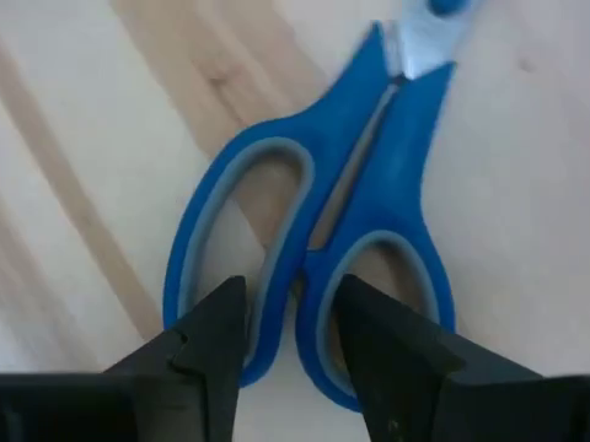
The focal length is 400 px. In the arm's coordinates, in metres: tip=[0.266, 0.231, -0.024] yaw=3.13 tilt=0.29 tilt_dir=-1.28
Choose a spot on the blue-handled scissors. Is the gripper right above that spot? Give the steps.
Blue-handled scissors: at (334, 233)
Going straight down, the gripper lands at: (294, 292)
Offset right in the picture: about 0.009 m
Offset up in the picture: about 0.017 m
Picture right, in the arm's axes = (cos(yaw), sin(yaw)) = (cos(3.13), sin(3.13)) = (-1.000, 0.012)
Picture up, in the arm's axes = (-sin(yaw), cos(yaw)) = (-0.012, -1.000)
Move = offset right * picture right + offset up * picture up = 0.009 * (-1.000, 0.012) + 0.017 * (-0.012, -1.000) = (-0.009, -0.017) m
New position = tip + move = (0.266, 0.231) + (-0.009, -0.017) = (0.257, 0.214) m
Distance to move = sqrt((-0.009)^2 + (-0.017)^2) = 0.019 m
Lined up (within 0.02 m)? 0.019 < 0.02, so yes
